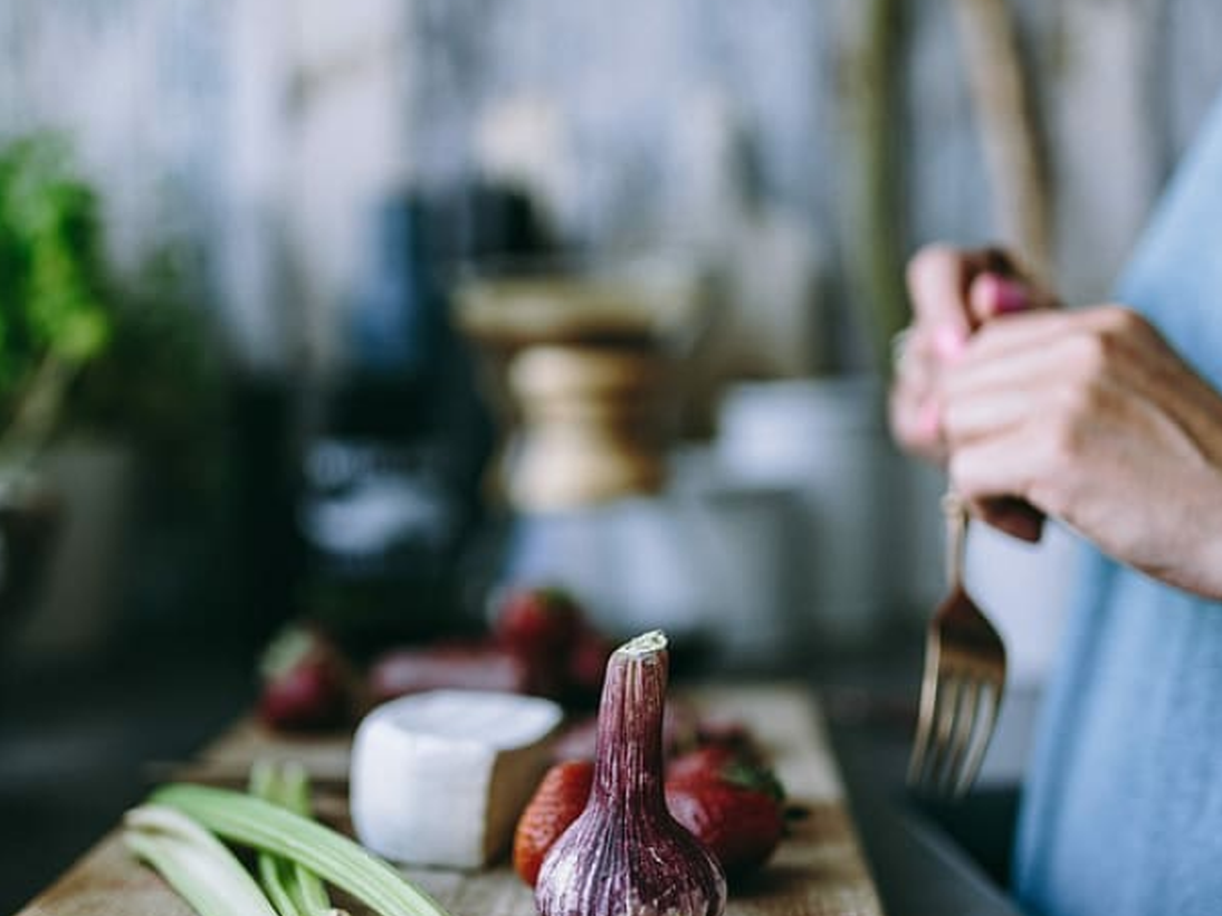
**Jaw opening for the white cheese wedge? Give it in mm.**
I'd estimate 77 mm.

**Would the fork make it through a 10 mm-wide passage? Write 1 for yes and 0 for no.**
0

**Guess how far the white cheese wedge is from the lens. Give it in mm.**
689 mm, roughly.

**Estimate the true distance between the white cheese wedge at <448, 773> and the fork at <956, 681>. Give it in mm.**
203 mm or so.

